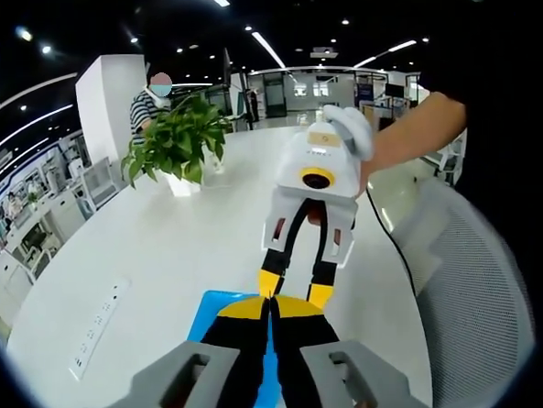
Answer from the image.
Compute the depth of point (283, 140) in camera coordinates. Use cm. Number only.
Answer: 119.4
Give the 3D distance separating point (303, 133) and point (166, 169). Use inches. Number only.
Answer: 19.1
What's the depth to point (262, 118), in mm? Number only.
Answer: 5839
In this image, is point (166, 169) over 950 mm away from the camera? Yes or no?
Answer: no
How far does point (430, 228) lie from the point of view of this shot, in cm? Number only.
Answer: 28.1
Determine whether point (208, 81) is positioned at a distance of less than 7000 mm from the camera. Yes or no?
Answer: yes
